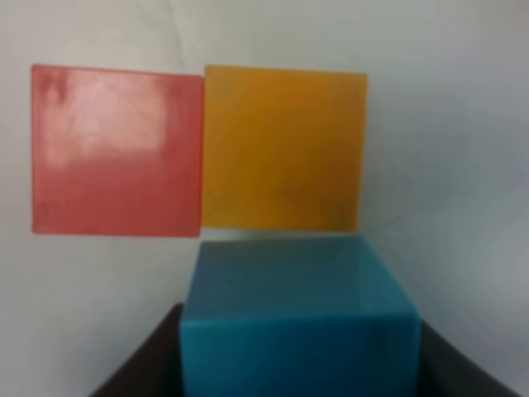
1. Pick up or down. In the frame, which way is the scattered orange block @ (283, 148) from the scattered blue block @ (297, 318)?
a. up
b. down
a
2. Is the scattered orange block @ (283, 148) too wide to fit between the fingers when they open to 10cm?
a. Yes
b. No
b
